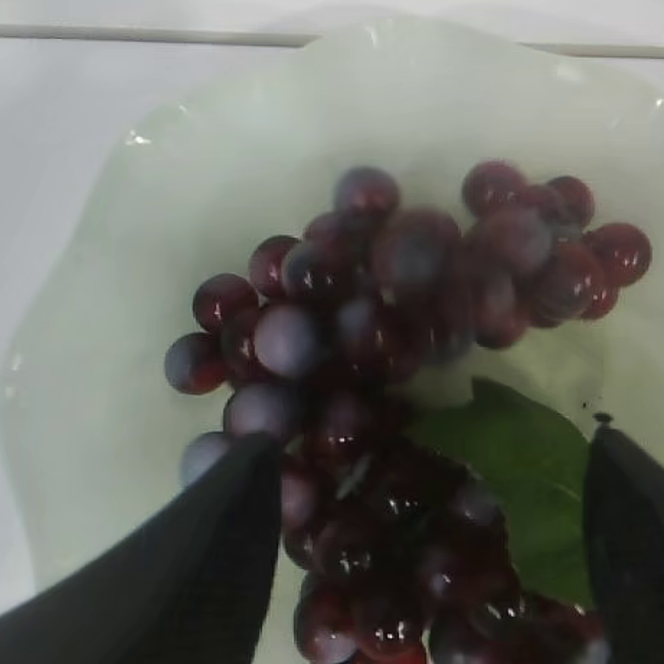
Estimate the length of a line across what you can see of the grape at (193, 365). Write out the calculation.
Real size ~ 1.6 cm
Edge pixels: (184, 336), (202, 393)
Size in pixels = sqrt((202 - 184)**2 + (393 - 336)**2) = 60 px
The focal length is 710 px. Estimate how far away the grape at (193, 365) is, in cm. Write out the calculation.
Distance = focal length * real size / size in pixels = 710 * 1.6 / 60 = 18.9 cm
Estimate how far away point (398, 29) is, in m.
0.25
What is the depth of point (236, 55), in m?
0.24
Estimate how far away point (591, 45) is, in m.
0.26
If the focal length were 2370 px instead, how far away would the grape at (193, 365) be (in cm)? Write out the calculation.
Distance = focal length * real size / size in pixels = 2370 * 1.6 / 60 = 63.2 cm
